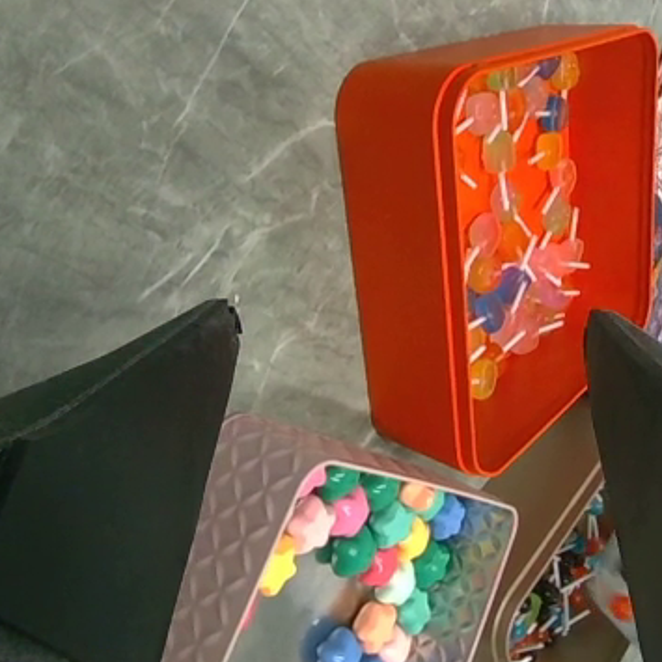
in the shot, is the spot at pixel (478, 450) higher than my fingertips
no
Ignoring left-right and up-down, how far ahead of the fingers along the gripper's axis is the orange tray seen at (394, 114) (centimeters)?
13.0
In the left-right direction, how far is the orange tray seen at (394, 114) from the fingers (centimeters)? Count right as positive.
-1.3
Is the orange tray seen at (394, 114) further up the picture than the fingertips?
yes
